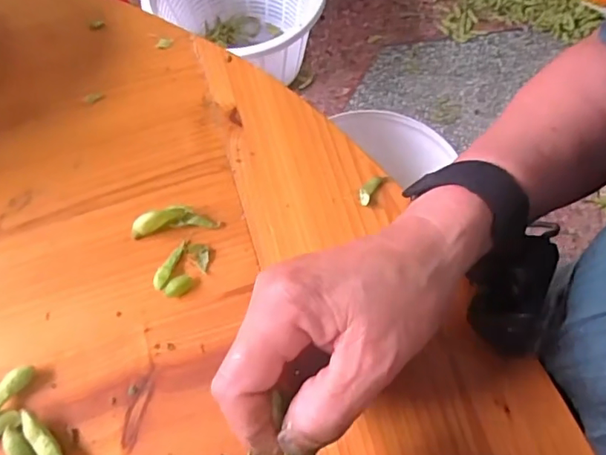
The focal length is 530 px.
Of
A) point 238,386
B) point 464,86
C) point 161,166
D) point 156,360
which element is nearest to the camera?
point 238,386

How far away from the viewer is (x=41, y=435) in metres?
0.278

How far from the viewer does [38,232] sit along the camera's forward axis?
1.108 feet

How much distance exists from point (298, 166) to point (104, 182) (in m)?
0.129

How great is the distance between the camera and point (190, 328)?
12.09 inches

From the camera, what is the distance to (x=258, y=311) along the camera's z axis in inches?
8.60

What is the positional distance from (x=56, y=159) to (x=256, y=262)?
0.159m

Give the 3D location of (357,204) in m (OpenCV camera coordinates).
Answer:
(0.035, -0.014, 0.337)

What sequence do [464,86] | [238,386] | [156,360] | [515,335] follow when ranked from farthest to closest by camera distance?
[464,86]
[156,360]
[515,335]
[238,386]

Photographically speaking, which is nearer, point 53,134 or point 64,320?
point 64,320

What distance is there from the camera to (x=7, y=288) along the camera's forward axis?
32.2cm

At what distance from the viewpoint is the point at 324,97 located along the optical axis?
4.314ft

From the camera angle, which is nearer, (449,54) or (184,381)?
(184,381)

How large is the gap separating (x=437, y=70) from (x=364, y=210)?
44.76 inches

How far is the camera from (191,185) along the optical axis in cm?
34.7

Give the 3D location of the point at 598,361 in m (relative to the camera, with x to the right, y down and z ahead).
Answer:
(0.137, 0.062, 0.245)

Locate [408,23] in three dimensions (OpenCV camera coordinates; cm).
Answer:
(28.5, -54.8, 142.2)

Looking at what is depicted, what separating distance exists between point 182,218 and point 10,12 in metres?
0.245

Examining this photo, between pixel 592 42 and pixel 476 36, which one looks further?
pixel 476 36

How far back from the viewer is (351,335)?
0.699 ft

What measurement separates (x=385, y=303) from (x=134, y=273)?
174 mm

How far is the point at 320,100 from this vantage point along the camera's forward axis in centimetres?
130.9

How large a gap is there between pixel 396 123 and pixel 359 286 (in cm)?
67.3
